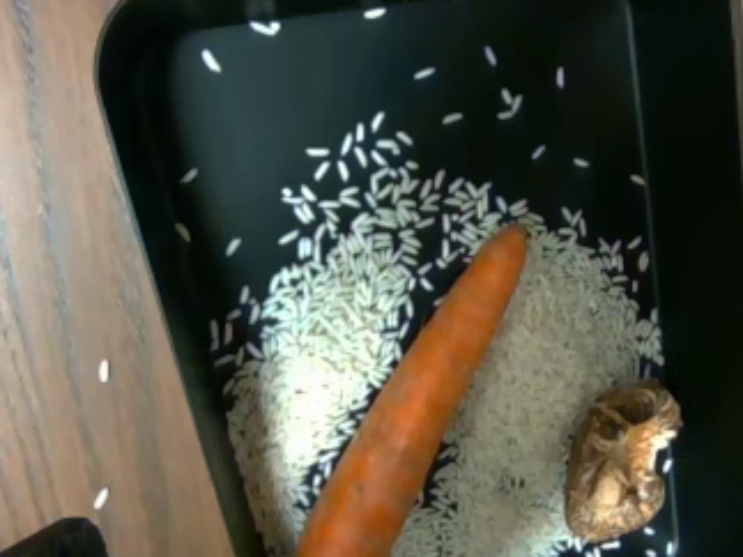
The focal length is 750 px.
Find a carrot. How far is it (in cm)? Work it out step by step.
Pixel: (378, 479)
Edge pixels: (379, 391), (446, 427)
Size in pixels = √((446 − 379)² + (427 − 391)²) = 76 px
Actual size ≈ 2.5 cm
Depth = focal length × actual size / size in pixels = 750 × 2.5 / 76 = 24.7 cm
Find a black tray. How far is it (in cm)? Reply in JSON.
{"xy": [599, 1], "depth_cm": 25.8}
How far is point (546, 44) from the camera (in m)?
0.253
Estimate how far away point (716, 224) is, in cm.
26.3
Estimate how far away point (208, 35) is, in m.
0.210
